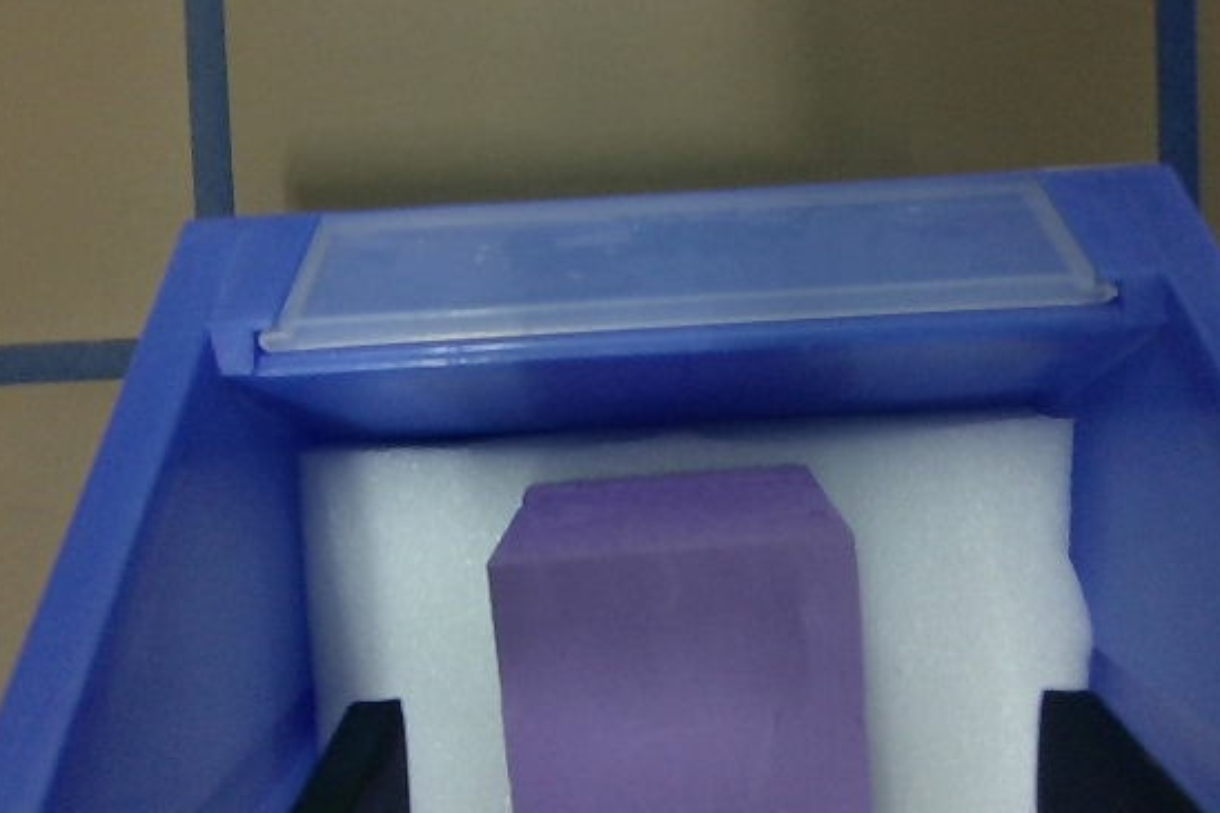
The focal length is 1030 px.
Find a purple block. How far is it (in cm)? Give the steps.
Pixel: (684, 687)
Edge pixels: (501, 692), (863, 672)
Size in pixels = √((863 − 501)² + (692 − 672)²) = 363 px
Real size ≈ 6.0 cm
Depth = focal length × real size / size in pixels = 1030 × 6.0 / 363 = 17.0 cm
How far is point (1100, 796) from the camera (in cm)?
12.0
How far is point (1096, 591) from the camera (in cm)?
21.9
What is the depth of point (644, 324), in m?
0.191
